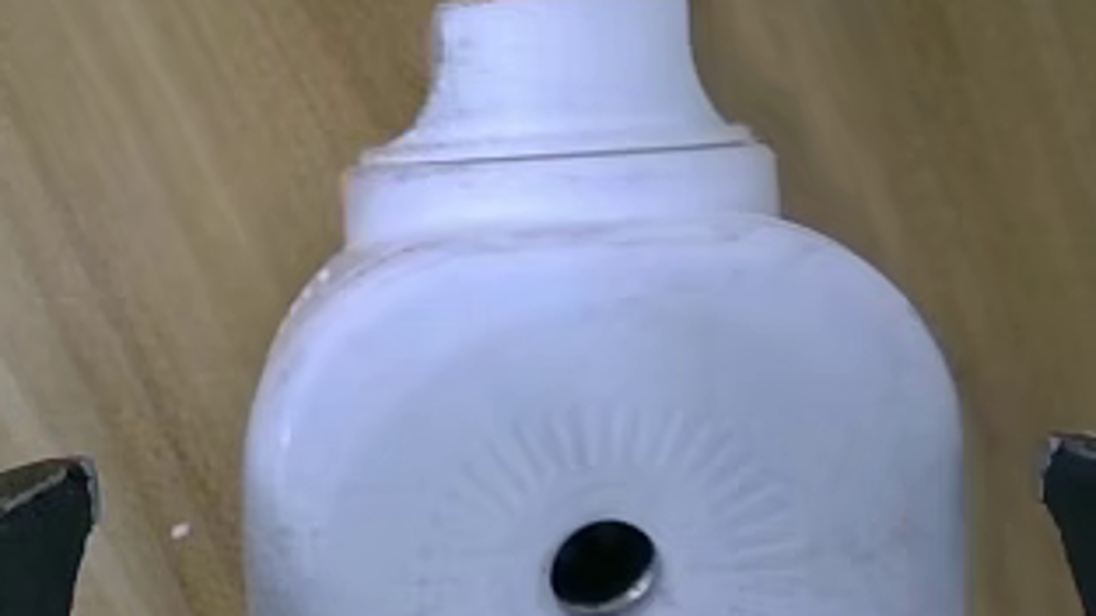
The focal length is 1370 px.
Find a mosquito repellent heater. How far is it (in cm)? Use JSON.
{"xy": [597, 561], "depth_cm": 9.3}
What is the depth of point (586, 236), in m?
0.09
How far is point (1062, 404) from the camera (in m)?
0.13
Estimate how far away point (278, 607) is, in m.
0.09
